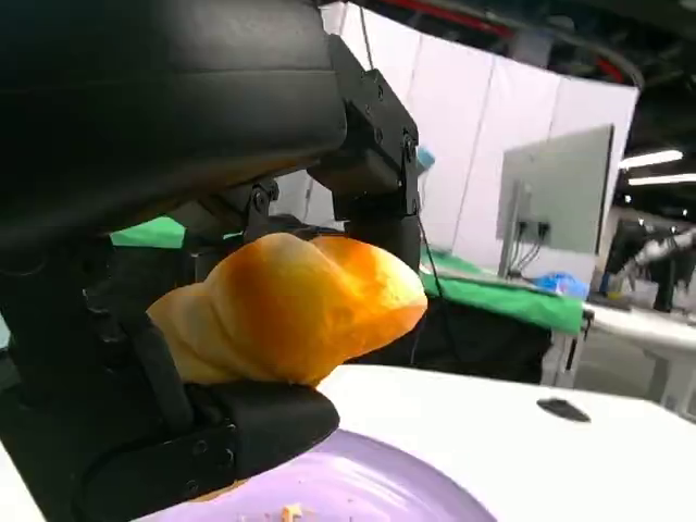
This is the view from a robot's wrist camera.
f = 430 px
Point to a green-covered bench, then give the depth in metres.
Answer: (511, 299), 0.83 metres
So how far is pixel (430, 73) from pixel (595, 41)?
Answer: approximately 2.38 metres
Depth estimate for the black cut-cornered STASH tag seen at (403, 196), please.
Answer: black cut-cornered STASH tag not visible
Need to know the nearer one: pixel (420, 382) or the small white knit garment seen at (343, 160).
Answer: no small white knit garment in this image
